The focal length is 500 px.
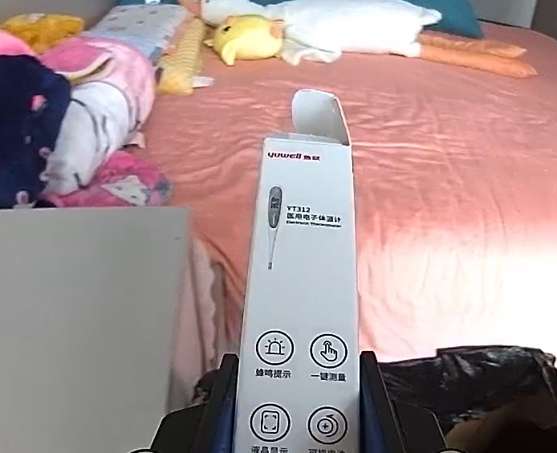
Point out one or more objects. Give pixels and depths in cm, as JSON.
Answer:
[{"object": "white plush goose", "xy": [339, 26], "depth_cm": 141.1}, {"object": "white box", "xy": [295, 392], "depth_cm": 9.9}]

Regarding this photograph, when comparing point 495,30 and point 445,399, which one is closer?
point 445,399

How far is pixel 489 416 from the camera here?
16.57 inches

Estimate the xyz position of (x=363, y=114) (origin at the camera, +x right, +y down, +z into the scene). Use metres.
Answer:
(0.199, -0.268, 1.150)

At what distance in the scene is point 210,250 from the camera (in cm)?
78.6

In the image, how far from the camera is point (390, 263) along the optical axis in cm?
82.6

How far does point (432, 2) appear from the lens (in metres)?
1.618

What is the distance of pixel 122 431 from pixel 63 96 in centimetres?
43.6

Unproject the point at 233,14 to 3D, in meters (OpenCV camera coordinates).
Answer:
(-0.144, -0.667, 1.459)

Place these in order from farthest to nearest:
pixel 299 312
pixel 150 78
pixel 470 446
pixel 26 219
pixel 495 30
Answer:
pixel 495 30
pixel 150 78
pixel 470 446
pixel 26 219
pixel 299 312

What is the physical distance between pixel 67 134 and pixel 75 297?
0.415m

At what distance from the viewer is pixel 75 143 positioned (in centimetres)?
65.4

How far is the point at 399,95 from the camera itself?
4.071 feet

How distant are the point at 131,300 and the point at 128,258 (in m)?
0.041

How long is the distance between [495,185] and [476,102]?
41.0 centimetres

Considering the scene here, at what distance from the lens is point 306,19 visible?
141.3 cm

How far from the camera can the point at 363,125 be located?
1106mm

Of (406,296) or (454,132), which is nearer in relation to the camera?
(406,296)
